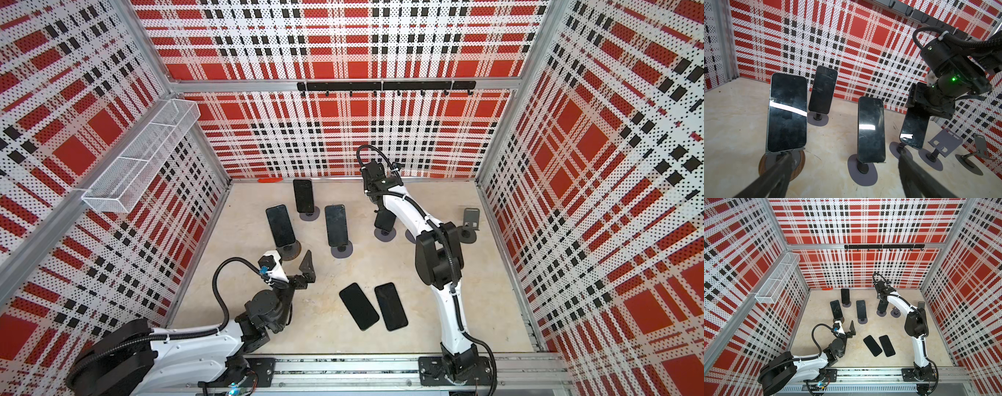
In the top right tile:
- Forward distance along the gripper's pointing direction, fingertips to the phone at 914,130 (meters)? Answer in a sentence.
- Along the tool axis, the phone at 914,130 sits beyond the tool tip by 0.218 m.
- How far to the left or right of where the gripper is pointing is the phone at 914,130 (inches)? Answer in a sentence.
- In the left-right direction, the phone at 914,130 is displaced from the claw by 8.9 in to the right.
